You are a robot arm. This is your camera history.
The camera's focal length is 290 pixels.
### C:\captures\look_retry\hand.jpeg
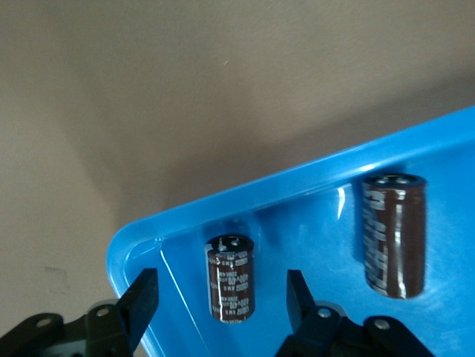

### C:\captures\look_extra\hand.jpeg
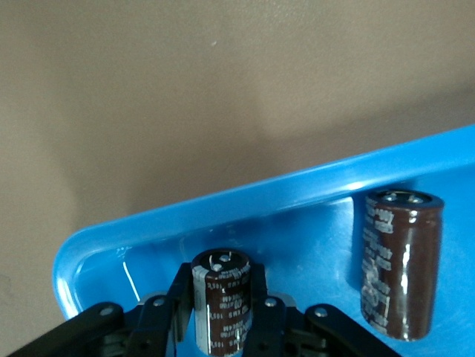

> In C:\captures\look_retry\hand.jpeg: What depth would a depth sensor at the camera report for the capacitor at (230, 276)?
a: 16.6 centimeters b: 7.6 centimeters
a
